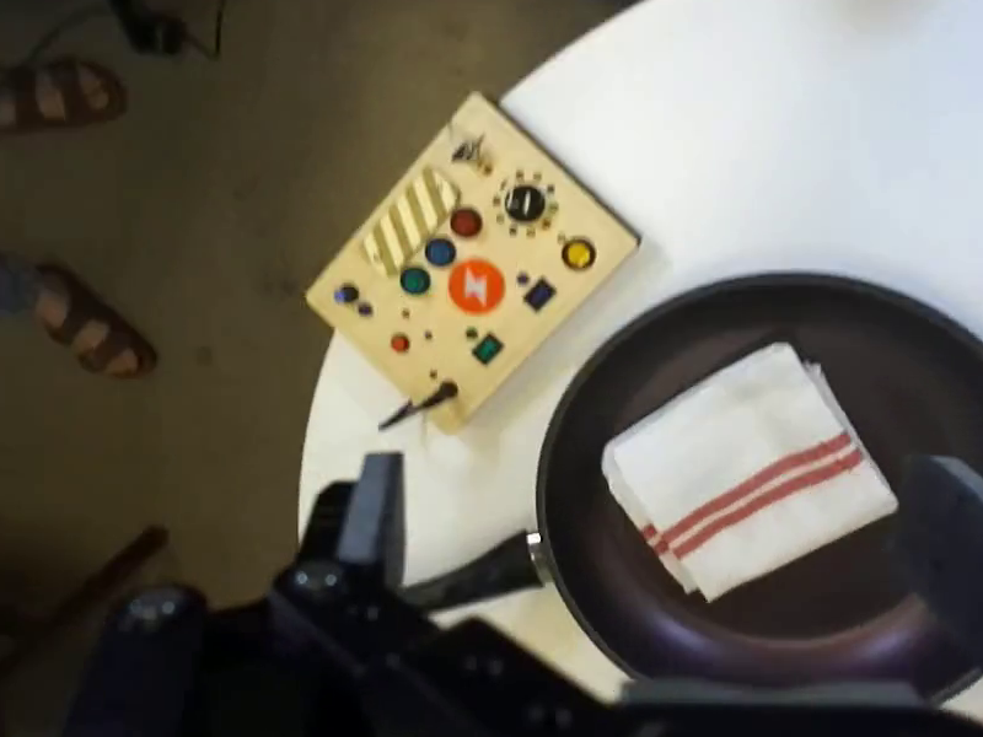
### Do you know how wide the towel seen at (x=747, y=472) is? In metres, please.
Approximately 0.157 m.

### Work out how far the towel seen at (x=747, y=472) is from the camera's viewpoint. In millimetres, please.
Approximately 601 mm.

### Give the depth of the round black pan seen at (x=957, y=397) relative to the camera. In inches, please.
Approximately 22.6 in.

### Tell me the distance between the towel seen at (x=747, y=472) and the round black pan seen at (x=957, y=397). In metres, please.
Approximately 0.138 m.

